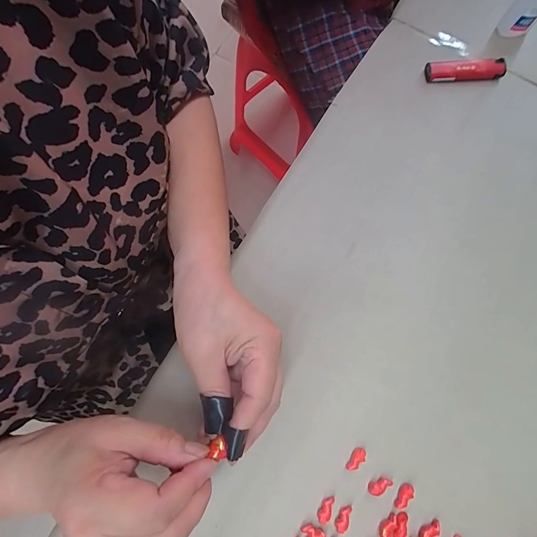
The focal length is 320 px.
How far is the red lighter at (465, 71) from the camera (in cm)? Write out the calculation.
Edges: (424, 72), (506, 69)
Physical size ≈ 8.1 cm
Apparent size = √((506 - 424)² + (72 - 69)²) = 82 px
Depth = focal length · physical size / apparent size = 320 · 8.1 / 82 = 31.6 cm
